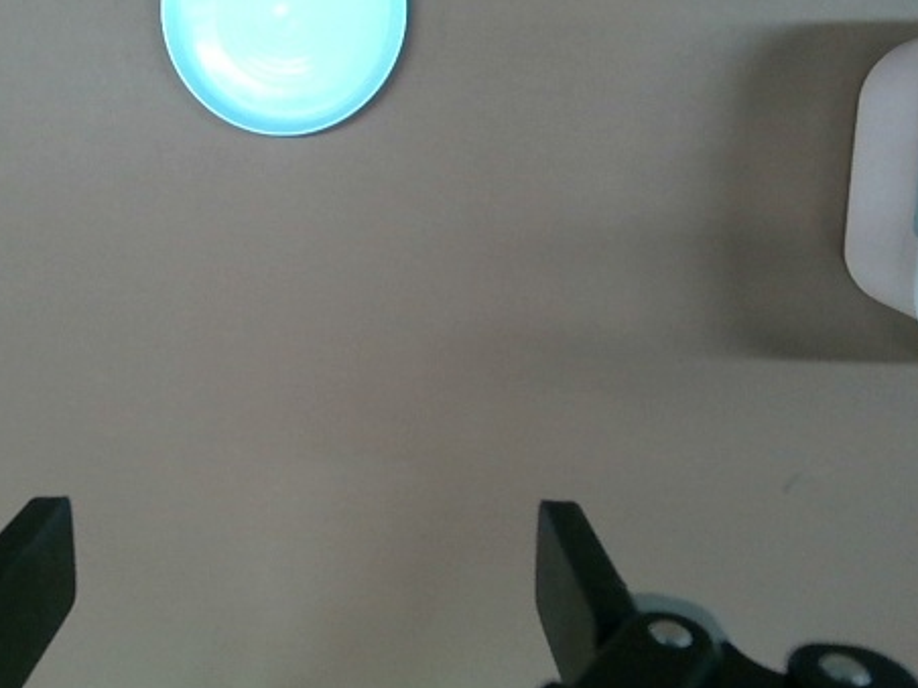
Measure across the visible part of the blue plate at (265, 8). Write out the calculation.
Actual span ≈ 18.4 cm
Edge pixels: (161, 8), (405, 8)
Apparent span = 405 - 161 = 244 px
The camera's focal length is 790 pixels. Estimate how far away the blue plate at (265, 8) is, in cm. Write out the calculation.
Depth = focal length · actual span / apparent span = 790 · 18.4 / 244 = 59.6 cm
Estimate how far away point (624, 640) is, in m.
0.106
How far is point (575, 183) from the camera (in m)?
0.606
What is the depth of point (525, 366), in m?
0.630
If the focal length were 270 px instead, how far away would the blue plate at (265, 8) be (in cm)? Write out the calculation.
Depth = focal length · actual span / apparent span = 270 · 18.4 / 244 = 20.4 cm
